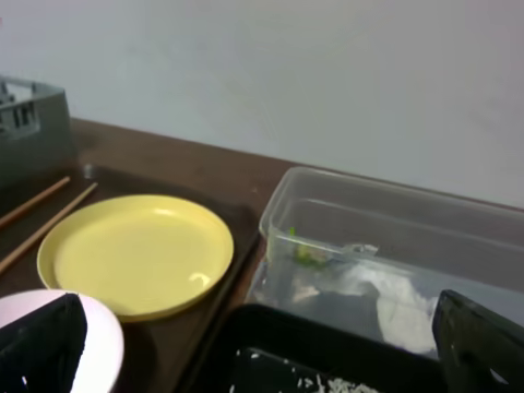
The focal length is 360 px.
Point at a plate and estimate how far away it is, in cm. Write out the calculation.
Pixel: (138, 251)
Endpoints: (38, 258), (230, 258)
Apparent size = 230 - 38 = 192 px
Actual size ~ 18.0 cm
Depth = focal length * actual size / apparent size = 360 * 18.0 / 192 = 33.8 cm
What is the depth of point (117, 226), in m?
0.402
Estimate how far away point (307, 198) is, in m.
0.354
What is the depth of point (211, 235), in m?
0.396
